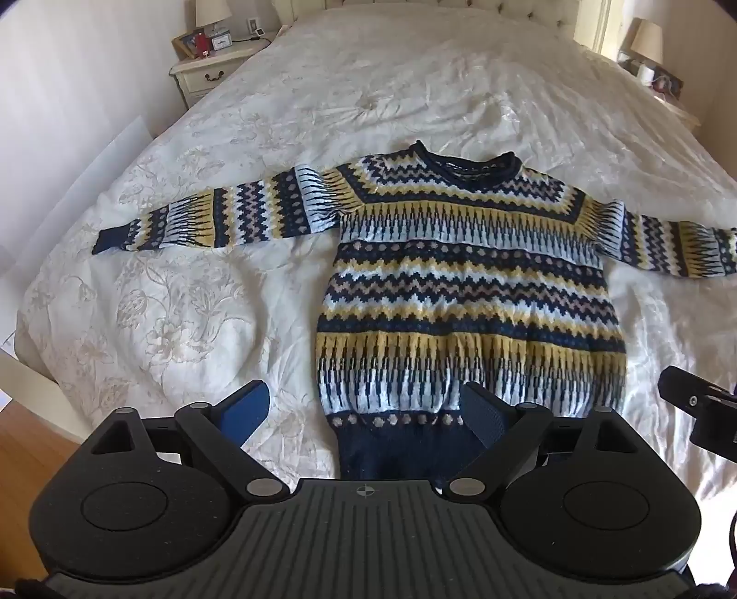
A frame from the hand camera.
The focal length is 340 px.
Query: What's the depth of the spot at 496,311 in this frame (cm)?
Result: roughly 36.5cm
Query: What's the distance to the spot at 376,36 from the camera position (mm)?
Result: roughly 987mm
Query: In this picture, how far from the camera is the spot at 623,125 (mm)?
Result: roughly 634mm
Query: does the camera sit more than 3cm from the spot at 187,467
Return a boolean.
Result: true
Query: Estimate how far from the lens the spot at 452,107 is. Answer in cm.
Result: roughly 66.2cm
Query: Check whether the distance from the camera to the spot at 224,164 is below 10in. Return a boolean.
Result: false
